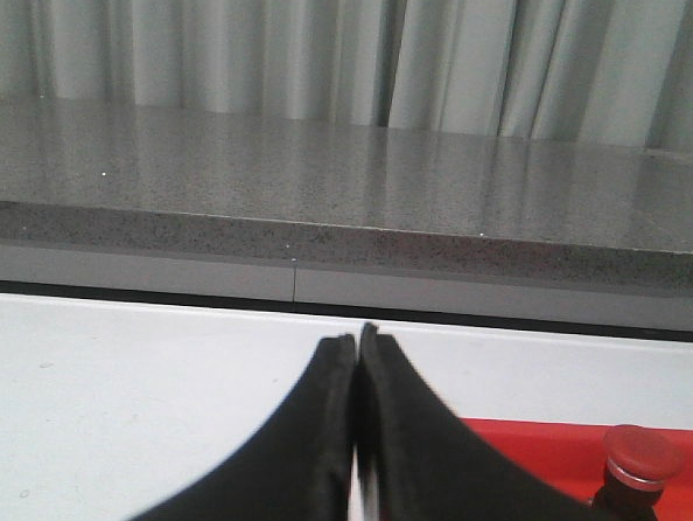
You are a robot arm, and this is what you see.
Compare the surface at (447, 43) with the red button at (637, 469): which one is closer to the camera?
The red button at (637, 469) is closest.
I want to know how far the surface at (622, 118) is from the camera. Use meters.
That's 1.162 m.
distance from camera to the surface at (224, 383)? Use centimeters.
Close to 46.2 cm.
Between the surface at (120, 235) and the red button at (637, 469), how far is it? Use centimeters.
Just about 46.2 cm.
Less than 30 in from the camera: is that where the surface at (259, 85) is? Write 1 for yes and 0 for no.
0
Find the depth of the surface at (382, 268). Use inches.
About 22.0 in.
